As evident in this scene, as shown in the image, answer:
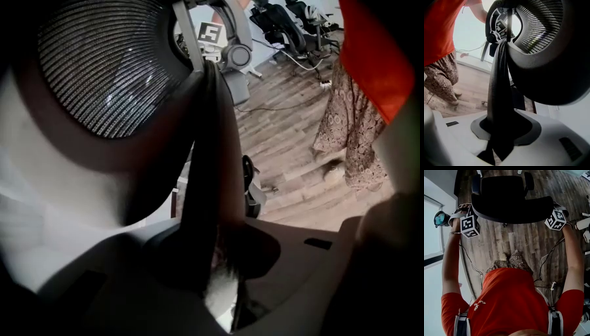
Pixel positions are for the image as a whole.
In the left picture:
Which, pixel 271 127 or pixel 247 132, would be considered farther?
pixel 247 132

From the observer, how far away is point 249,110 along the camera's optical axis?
4.442 ft

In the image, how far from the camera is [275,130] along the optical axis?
989 millimetres

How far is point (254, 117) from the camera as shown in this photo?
1.254 m

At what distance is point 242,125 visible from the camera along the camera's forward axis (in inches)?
53.63

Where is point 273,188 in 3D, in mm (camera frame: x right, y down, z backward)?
(607, 204, -844)

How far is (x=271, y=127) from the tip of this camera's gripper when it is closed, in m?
1.288

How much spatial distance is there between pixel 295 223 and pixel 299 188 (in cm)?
30.4

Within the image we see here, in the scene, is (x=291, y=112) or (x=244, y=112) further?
(x=244, y=112)

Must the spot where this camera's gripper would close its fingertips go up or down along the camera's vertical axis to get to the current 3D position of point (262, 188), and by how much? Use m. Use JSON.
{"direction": "down", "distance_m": 0.161}

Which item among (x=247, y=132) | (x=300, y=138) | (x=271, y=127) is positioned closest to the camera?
(x=300, y=138)

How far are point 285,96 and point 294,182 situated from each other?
114.4 centimetres

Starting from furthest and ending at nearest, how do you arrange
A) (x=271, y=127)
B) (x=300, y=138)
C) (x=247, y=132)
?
1. (x=247, y=132)
2. (x=271, y=127)
3. (x=300, y=138)

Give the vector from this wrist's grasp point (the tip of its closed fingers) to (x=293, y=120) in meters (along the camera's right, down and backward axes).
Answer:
(0.935, -0.585, -0.747)

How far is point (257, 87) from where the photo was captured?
1.384 m

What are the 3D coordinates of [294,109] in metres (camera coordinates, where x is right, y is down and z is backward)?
(1.010, -0.685, -0.861)

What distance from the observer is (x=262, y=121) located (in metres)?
1.145

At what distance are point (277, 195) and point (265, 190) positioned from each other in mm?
131

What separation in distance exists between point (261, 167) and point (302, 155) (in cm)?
42.2

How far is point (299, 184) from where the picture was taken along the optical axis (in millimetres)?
682

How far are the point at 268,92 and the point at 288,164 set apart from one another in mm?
1205

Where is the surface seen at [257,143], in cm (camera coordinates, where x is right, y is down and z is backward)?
(56.8, -28.3, -111.4)

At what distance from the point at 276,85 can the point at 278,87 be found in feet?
0.187

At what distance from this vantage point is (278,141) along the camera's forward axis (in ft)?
3.077

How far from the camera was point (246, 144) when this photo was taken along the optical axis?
121.8 cm

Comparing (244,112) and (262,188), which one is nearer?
(262,188)
